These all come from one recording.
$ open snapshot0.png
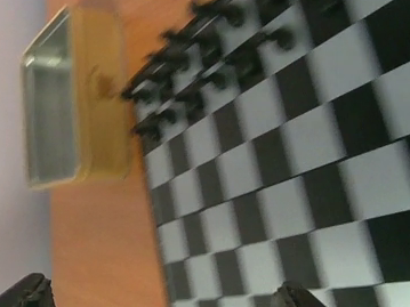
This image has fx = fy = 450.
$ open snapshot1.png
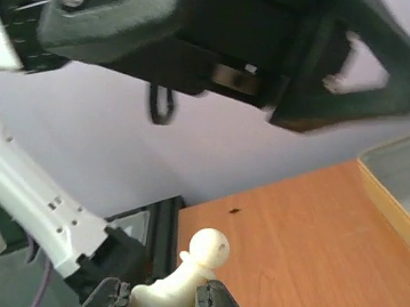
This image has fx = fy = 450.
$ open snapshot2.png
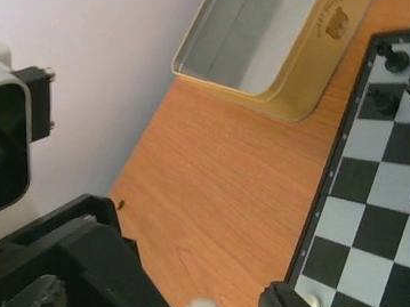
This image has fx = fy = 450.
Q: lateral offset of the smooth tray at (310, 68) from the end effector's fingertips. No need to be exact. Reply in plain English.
13 cm right, roughly.
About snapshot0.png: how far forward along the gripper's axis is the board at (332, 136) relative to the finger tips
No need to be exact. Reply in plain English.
About 15 cm.
